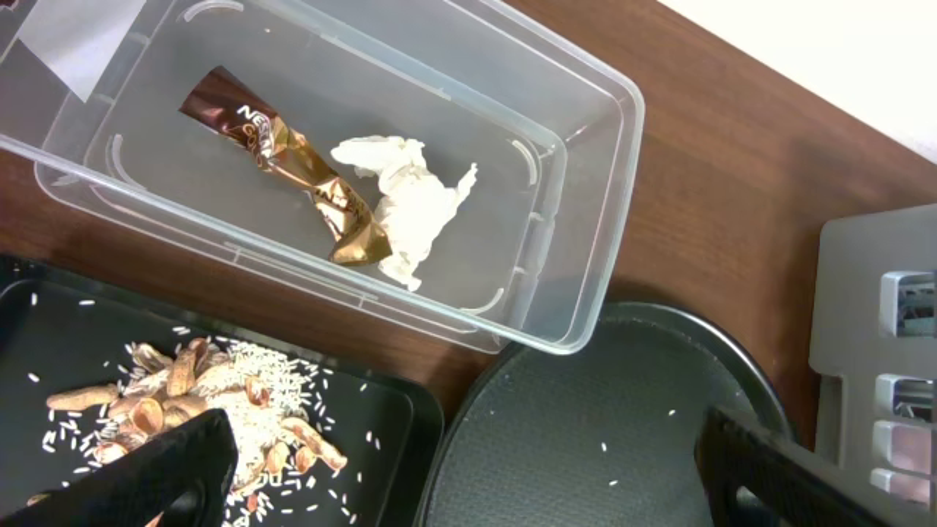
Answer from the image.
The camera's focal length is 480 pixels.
What is the brown-gold snack wrapper @ 223,104's position relative to the fingertips, in the tool frame?
Answer: Left 14.5 cm; up 3.5 cm; forward 22.0 cm
Check the distance from my fingertips to the tray @ 63,335.
Answer: Approximately 28.8 cm
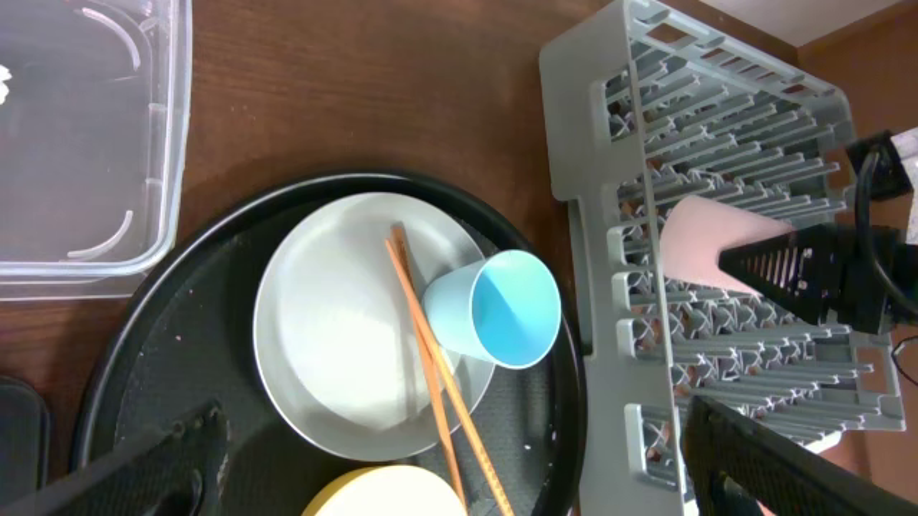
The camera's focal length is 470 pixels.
Check the distance from my fingertips to the tray @ 177,360.
Answer: Approximately 24.9 cm
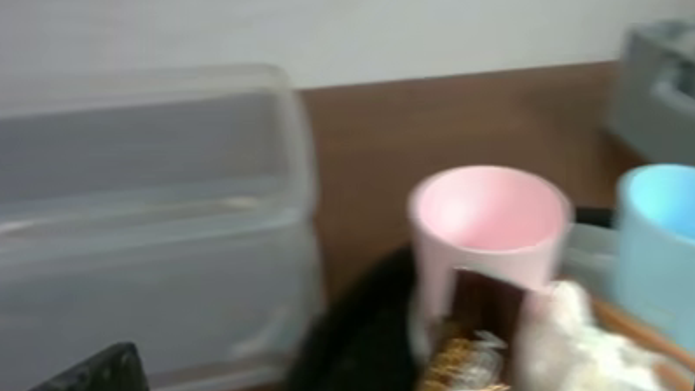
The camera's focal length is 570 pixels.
Check the distance from my fingertips to the pink cup @ 488,212.
Answer: Approximately 22.2 cm
